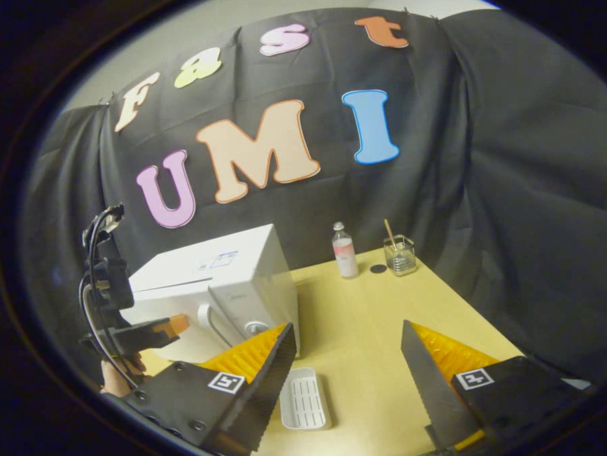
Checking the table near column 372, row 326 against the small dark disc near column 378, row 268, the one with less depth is the table.
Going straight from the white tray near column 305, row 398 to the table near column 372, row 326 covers 243 millimetres.
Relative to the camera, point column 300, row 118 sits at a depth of 599 millimetres.
